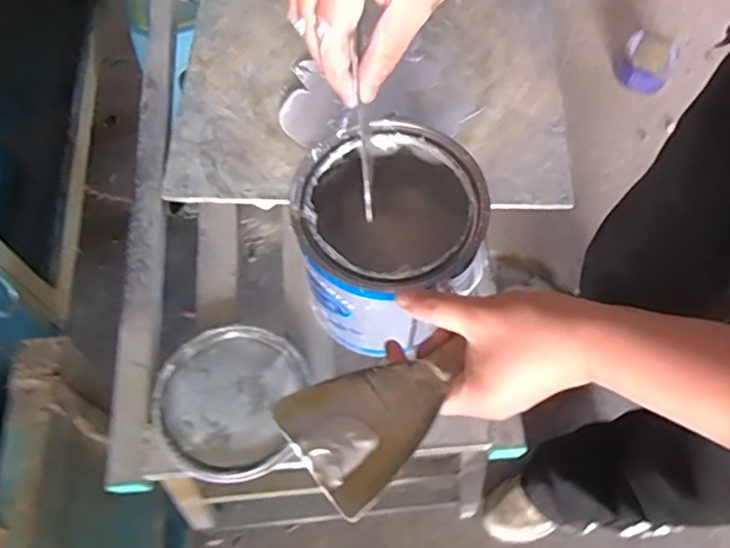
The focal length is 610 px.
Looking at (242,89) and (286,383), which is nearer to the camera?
(286,383)

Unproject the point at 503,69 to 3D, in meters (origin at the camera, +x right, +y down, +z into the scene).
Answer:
(0.165, -0.243, 0.723)

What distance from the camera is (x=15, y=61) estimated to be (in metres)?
1.191

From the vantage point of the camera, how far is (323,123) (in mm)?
692

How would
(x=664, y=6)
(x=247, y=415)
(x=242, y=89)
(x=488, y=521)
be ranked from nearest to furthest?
(x=247, y=415), (x=242, y=89), (x=488, y=521), (x=664, y=6)

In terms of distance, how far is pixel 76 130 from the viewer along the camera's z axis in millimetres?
1011

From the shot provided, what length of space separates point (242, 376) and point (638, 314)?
0.355m

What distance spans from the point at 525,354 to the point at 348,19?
215 millimetres

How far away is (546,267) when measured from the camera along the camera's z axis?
4.567ft

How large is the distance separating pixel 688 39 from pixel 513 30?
1.272 m

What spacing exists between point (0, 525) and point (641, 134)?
1.580 meters

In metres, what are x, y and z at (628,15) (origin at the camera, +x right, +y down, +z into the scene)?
(0.813, -0.797, 1.872)

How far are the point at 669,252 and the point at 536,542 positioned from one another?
0.681 meters

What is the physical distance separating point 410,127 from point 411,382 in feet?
0.726

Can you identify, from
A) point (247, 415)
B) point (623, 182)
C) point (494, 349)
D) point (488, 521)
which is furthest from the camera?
point (623, 182)

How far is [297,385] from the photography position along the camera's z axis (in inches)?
22.29

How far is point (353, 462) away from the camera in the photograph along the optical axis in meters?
0.352

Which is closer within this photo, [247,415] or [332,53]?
[332,53]

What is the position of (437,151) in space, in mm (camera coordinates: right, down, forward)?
(60, -101, 500)

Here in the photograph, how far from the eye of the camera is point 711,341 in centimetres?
33.0

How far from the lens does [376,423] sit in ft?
1.229

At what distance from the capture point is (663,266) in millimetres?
766

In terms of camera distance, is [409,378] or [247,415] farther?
[247,415]
